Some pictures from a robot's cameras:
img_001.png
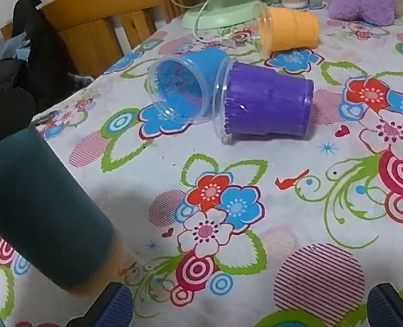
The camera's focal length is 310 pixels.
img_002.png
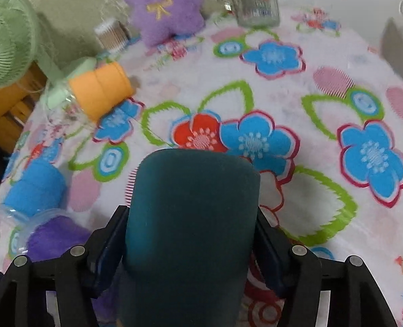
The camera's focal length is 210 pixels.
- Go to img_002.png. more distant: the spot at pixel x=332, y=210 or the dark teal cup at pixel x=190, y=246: spot at pixel x=332, y=210
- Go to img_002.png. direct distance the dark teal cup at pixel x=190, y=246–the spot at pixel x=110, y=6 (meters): 0.494
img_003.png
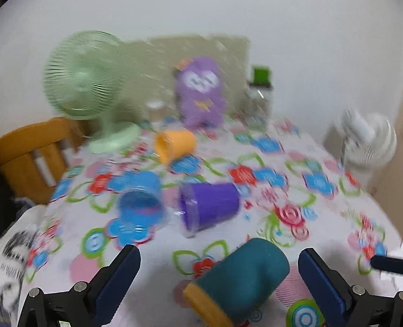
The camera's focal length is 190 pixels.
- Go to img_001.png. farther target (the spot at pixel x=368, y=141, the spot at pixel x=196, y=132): spot at pixel x=196, y=132
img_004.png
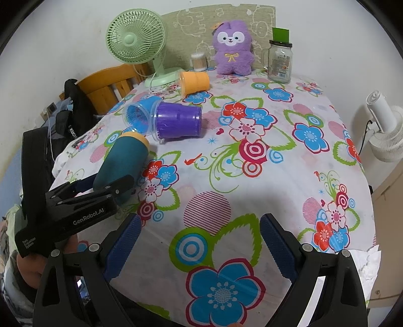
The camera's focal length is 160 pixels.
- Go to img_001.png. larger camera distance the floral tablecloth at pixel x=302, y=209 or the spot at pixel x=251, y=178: spot at pixel x=251, y=178
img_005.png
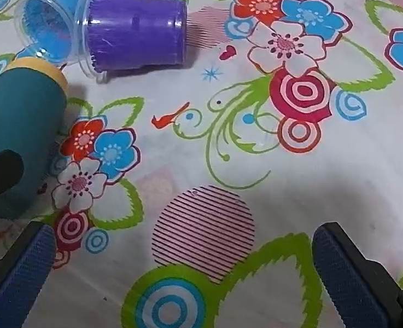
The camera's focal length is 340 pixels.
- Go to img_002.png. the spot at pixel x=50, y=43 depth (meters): 0.363
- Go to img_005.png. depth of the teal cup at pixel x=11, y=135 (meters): 0.190
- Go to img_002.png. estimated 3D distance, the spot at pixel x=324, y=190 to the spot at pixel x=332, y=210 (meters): 0.017
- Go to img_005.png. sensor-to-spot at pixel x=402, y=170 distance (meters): 0.190
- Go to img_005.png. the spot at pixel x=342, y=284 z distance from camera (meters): 0.092
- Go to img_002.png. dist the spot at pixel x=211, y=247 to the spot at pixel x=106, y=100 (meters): 0.225
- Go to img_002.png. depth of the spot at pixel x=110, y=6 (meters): 0.330
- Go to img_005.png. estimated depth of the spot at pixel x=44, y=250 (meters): 0.103
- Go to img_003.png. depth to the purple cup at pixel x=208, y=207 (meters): 0.235
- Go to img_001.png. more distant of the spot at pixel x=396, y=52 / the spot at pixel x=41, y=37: spot at pixel x=41, y=37
